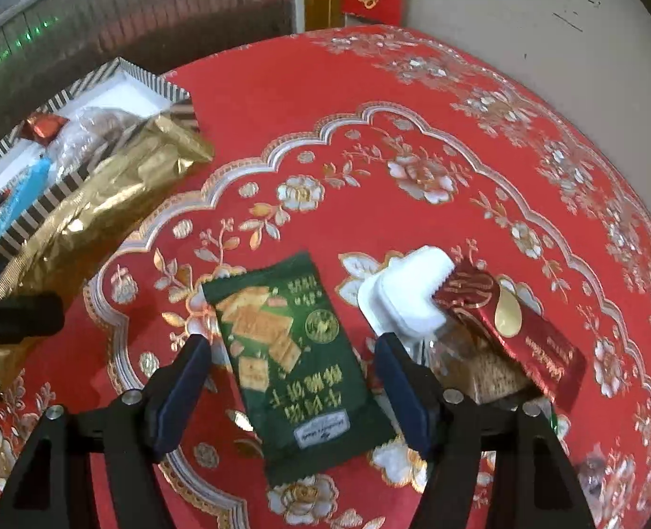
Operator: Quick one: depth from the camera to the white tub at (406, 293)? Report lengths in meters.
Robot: 0.121 m
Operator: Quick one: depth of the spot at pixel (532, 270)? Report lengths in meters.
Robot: 0.153 m
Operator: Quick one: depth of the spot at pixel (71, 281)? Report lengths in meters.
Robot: 0.092 m
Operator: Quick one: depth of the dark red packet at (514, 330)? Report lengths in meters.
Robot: 0.100 m
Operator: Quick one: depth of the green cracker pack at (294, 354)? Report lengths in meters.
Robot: 0.111 m
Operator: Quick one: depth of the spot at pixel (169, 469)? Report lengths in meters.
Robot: 0.089 m
